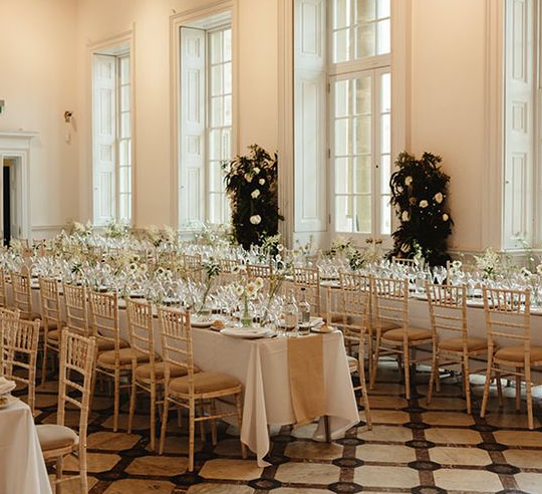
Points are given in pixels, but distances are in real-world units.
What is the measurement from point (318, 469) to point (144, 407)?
2.14m

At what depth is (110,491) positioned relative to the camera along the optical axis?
520 centimetres

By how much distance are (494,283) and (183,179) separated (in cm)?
762

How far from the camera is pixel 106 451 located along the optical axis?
601cm

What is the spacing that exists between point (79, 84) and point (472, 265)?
997cm

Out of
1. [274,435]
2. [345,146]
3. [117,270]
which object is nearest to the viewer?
[274,435]

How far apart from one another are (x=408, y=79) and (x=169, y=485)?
6.74 meters

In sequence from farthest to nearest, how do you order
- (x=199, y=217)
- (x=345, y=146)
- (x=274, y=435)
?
1. (x=199, y=217)
2. (x=345, y=146)
3. (x=274, y=435)

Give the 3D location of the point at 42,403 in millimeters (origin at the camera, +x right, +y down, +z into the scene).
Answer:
(-1916, 1310, 7394)

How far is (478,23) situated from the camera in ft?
32.5

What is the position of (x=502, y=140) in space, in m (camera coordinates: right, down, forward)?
(2.50, -1.16, 9.78)

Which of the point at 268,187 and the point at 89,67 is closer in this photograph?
the point at 268,187

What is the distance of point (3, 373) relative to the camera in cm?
524

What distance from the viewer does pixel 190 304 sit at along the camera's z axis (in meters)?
7.07

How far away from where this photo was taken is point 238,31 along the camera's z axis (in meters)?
13.2

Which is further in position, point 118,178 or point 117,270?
point 118,178

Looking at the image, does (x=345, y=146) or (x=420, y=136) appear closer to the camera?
(x=420, y=136)

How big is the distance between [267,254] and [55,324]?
376cm

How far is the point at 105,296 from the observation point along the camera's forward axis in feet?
23.3

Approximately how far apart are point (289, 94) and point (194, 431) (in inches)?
283

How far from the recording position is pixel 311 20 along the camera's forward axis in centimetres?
1242

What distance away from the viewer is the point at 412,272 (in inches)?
358

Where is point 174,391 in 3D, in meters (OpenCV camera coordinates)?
(-0.63, 0.94, 5.80)
